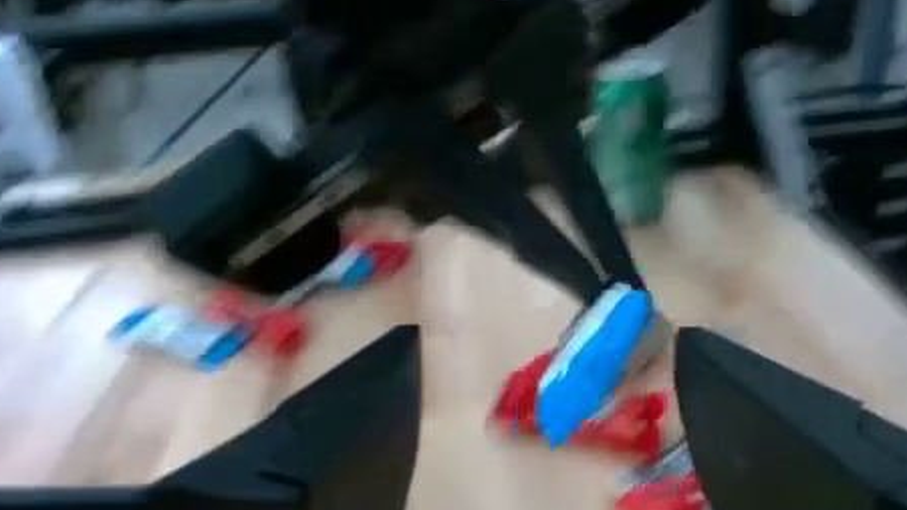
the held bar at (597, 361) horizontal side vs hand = right
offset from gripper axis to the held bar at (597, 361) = 1.5 cm right; 2.5 cm down
